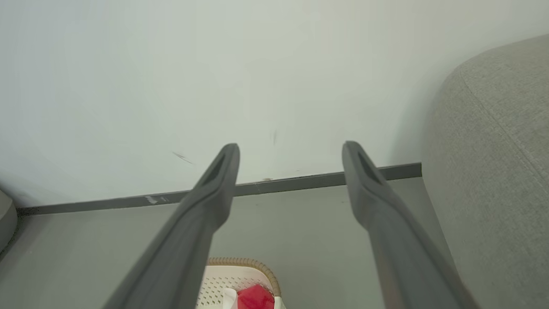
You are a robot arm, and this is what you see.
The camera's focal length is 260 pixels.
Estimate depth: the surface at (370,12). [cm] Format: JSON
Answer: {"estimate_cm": 36.0}
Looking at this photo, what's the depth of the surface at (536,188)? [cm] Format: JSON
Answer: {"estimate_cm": 19.7}
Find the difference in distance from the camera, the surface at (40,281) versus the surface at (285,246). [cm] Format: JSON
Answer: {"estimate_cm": 14.4}
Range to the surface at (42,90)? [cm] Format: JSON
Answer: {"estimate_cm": 55.2}
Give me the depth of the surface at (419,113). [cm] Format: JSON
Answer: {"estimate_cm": 46.7}
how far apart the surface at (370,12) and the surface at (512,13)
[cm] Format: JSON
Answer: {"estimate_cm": 19.3}
